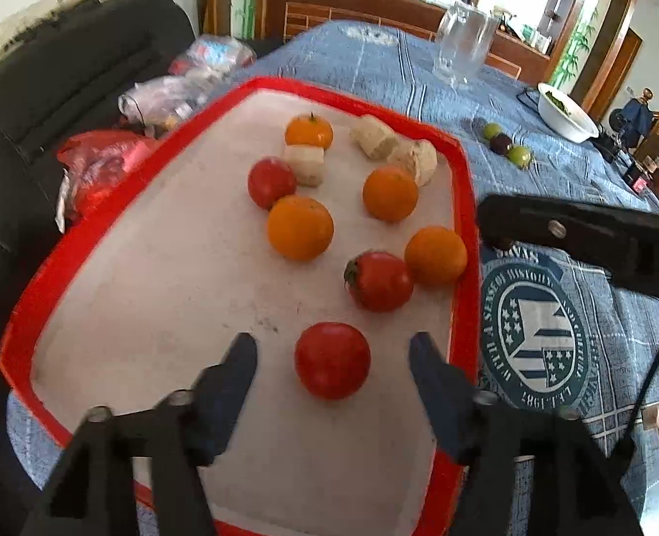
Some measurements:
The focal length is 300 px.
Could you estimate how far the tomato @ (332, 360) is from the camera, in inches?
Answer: Roughly 4.4 in
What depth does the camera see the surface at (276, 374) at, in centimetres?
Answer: Roughly 12.8 cm
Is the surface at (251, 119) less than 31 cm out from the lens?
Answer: Yep
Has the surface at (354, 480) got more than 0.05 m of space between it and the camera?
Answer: Yep
